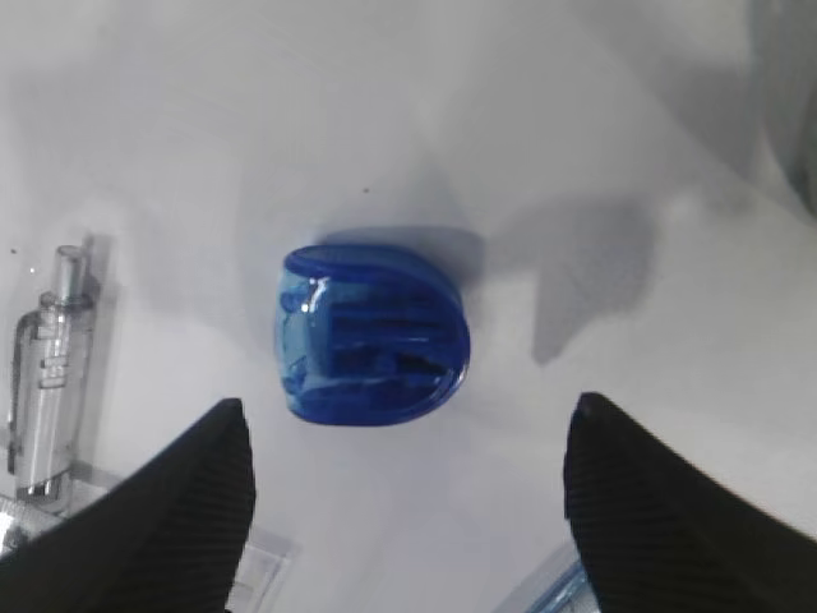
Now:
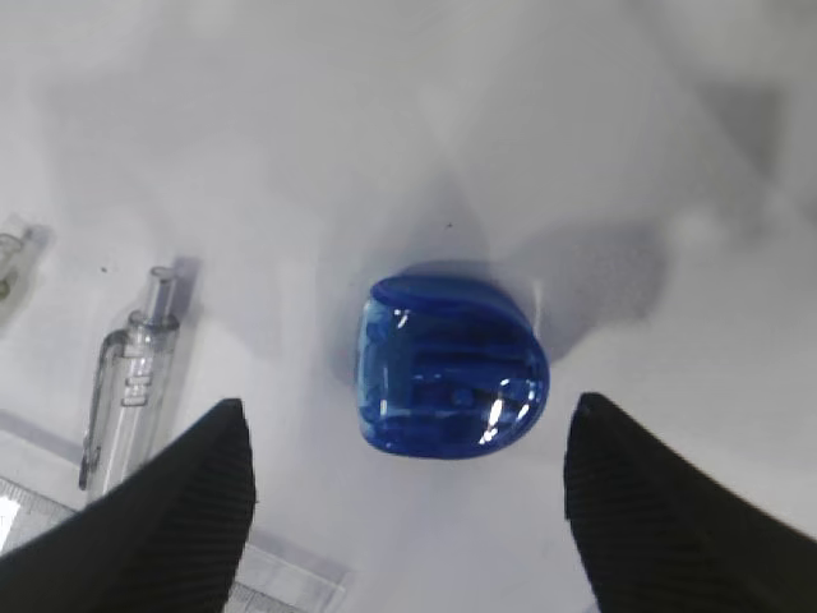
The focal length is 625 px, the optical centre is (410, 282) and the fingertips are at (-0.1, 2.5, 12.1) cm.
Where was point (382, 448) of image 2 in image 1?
[307, 419]
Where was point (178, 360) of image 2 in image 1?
[98, 340]
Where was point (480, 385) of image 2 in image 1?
[404, 350]
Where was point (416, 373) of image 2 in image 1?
[338, 342]
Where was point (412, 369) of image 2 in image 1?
[334, 338]
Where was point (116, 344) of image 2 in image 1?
[31, 326]
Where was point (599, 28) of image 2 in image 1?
out of view
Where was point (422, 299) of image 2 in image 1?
[339, 266]
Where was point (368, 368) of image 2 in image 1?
[287, 339]
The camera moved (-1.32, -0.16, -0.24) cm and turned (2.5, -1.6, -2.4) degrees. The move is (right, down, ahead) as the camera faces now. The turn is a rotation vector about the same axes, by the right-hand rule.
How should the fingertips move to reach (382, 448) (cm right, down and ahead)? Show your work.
In image 1: (307, 419)
Lens distortion: small
Corrected for the turn = (307, 419) rotated by (-2.5, 1.6, 2.4) degrees = (318, 443)
Disparity in x = 318 − 382 = -64 px
Pixels from centre = 318 − 410 = -92 px
Depth = (focal length × move right − pixels from centre × move ahead) ÷ disparity = (625 × (-1.32) − (-92) × (-0.24)) ÷ (-64) = (-825 − 22.08) ÷ (-64) = -847.08 ÷ (-64) = 13.2 cm
Right of the camera = (x − centre x) × depth ÷ focal length = (382 − 410) × 13.2 ÷ 625 = -0.6 cm
Down from the camera = (y − centre y) × depth ÷ focal length = (448 − 282) × 13.2 ÷ 625 = 3.5 cm
From the fingertips = (right, down, depth) − fingertips = (-0.6, 3.5, 13.2) − (-0.1, 2.5, 12.1) = (-0.5, 1.0, 1.1) cm
Between the fingers? maybe
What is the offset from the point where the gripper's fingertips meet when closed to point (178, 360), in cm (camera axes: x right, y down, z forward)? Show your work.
In image 1: (98, 340)
Lens distortion: small
Corrected for the turn = (98, 340) rotated by (-2.5, 1.6, 2.4) degrees = (115, 354)
Disparity in x = 115 − 178 = -63 px
Pixels from centre = 115 − 410 = -295 px
Depth = (focal length × move right − pixels from centre × move ahead) ÷ disparity = (625 × (-1.32) − (-295) × (-0.24)) ÷ (-63) = (-825 − 70.8) ÷ (-63) = -895.8 ÷ (-63) = 14.2 cm
Right of the camera = (x − centre x) × depth ÷ focal length = (178 − 410) × 14.2 ÷ 625 = -5.3 cm
Down from the camera = (y − centre y) × depth ÷ focal length = (360 − 282) × 14.2 ÷ 625 = 1.8 cm
From the fingertips = (right, down, depth) − fingertips = (-5.3, 1.8, 14.2) − (-0.1, 2.5, 12.1) = (-5.2, -0.7, 2.1) cm
Between the fingers? no
